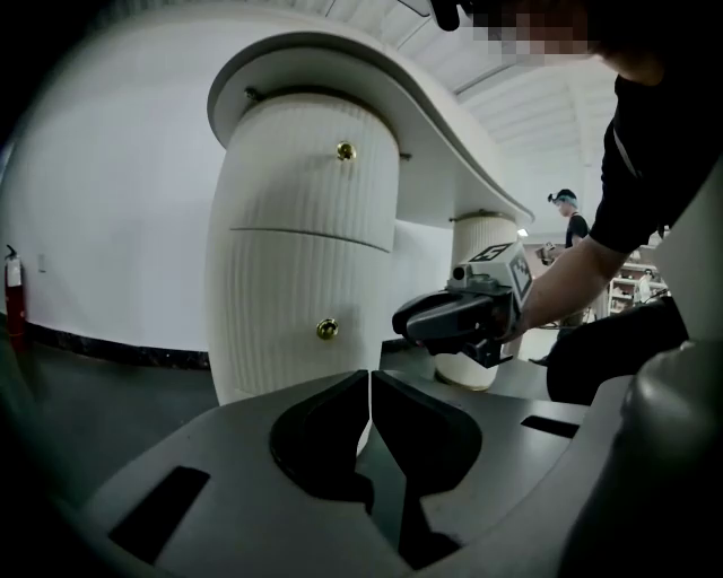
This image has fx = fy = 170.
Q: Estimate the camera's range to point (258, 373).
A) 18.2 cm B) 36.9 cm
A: A)
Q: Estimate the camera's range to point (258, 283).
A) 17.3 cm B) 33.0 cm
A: A)
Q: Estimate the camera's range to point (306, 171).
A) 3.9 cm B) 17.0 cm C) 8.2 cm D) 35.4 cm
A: B)
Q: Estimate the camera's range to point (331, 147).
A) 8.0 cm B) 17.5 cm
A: B)
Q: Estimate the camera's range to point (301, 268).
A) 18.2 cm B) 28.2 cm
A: A)
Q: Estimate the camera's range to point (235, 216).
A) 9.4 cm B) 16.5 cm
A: B)
